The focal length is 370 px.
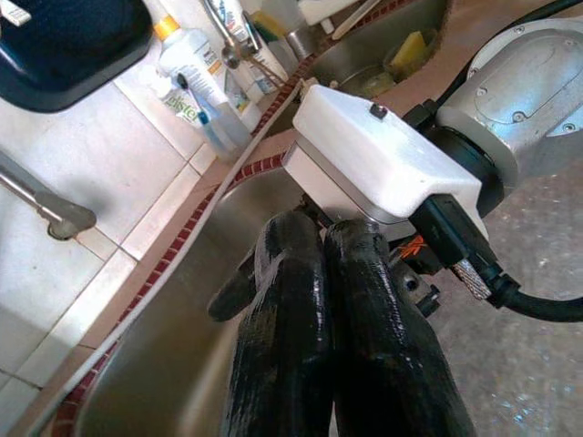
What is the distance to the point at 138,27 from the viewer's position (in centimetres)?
54.6

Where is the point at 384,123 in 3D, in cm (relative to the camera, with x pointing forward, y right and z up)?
(11.8, 2.9, 3.0)

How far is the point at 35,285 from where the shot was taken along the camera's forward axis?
43.8cm

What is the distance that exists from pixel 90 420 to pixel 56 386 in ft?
0.25

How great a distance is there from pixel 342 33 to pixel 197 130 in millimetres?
431

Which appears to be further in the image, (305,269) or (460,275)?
(460,275)

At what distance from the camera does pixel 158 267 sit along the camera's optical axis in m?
0.49

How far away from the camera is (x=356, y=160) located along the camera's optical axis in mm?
104

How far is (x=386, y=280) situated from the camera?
68mm

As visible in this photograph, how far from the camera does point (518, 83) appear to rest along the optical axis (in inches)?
5.56

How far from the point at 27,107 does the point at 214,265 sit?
307 millimetres

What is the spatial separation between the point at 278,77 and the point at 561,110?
68.6 centimetres

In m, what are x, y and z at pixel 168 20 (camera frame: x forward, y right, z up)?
(0.580, -0.201, 0.314)

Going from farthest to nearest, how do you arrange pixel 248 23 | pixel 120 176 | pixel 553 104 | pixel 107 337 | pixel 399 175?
pixel 248 23, pixel 120 176, pixel 107 337, pixel 553 104, pixel 399 175

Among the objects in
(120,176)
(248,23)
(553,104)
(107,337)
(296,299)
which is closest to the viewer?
(296,299)

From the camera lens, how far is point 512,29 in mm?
159

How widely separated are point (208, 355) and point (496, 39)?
47.4 centimetres

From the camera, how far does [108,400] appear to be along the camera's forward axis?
0.39 meters

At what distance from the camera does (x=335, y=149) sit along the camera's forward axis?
0.11 m

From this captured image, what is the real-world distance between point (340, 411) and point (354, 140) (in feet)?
0.23

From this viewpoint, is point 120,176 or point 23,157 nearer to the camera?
point 23,157

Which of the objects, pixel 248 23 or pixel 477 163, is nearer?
pixel 477 163

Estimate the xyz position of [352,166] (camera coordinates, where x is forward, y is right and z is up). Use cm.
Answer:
(10.5, 1.6, 1.5)
